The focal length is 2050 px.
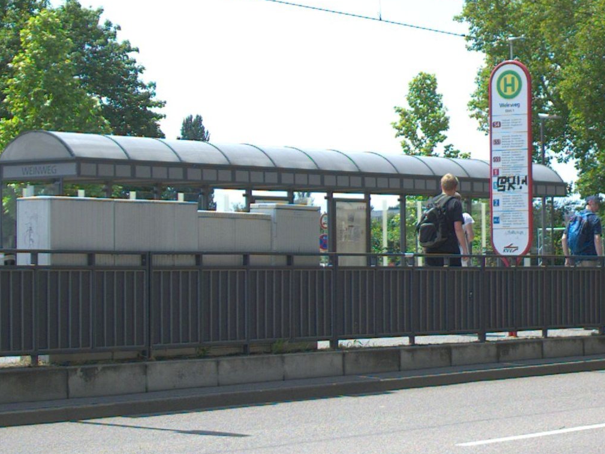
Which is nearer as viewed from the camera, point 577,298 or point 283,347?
point 283,347

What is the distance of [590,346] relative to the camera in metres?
23.9

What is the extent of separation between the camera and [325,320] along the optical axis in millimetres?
20007

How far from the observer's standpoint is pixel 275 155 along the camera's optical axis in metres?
37.7

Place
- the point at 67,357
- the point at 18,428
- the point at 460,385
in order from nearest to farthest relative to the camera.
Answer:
1. the point at 18,428
2. the point at 67,357
3. the point at 460,385

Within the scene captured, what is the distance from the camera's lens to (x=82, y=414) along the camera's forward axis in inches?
636

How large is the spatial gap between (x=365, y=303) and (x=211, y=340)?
2500 mm

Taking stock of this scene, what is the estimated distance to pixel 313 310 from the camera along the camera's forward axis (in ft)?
64.6

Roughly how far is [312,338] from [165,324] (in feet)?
7.42

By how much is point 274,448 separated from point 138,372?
10.8 ft

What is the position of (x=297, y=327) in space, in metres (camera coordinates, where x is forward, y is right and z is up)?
(19.46, -0.04, -0.95)

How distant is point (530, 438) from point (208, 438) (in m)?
2.41

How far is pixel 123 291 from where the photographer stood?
1751 cm

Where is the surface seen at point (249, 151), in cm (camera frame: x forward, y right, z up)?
(3721, -96, 135)

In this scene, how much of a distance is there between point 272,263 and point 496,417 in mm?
3174

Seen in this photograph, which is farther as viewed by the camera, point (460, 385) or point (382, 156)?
point (382, 156)

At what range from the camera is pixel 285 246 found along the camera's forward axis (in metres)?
19.5

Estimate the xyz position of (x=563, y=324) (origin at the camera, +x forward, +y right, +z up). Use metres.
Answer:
(23.67, 3.01, -1.12)

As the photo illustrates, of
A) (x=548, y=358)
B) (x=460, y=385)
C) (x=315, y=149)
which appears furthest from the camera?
(x=315, y=149)

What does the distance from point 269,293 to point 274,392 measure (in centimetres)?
133

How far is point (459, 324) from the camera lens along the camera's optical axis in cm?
2185

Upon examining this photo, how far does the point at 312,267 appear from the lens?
19743 mm

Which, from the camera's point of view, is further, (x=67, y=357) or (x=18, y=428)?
(x=67, y=357)
